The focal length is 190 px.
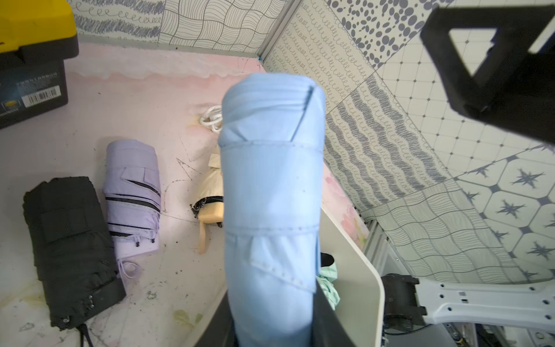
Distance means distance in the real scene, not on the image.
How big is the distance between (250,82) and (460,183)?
0.701m

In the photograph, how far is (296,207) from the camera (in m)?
0.061

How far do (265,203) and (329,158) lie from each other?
72.8 cm

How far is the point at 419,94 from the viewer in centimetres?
52.6

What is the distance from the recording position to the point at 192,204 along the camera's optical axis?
330mm

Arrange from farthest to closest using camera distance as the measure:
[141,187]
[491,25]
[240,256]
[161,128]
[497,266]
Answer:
[497,266]
[161,128]
[141,187]
[491,25]
[240,256]

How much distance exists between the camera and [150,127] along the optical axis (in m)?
0.374

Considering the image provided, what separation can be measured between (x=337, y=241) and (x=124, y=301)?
12.88 inches

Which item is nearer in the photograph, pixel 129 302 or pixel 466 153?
pixel 129 302

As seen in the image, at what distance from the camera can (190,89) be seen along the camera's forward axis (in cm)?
47.4

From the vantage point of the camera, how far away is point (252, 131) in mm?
60

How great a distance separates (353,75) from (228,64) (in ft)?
1.290

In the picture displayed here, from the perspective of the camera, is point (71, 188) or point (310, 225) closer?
point (310, 225)

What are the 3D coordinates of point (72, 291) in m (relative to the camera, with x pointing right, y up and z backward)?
(-0.215, -0.123, -0.208)

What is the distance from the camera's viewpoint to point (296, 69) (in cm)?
72.6

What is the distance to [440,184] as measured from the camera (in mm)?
560

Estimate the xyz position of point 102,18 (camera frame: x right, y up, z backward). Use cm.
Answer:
(-34.1, 28.1, -38.7)

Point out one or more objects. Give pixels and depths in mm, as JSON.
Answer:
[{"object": "black umbrella", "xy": [69, 241], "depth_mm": 218}, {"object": "storage box", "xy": [360, 255], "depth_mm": 343}, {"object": "lilac umbrella", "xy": [132, 192], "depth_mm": 276}, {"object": "folded light-blue umbrella", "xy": [270, 195], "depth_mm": 60}]
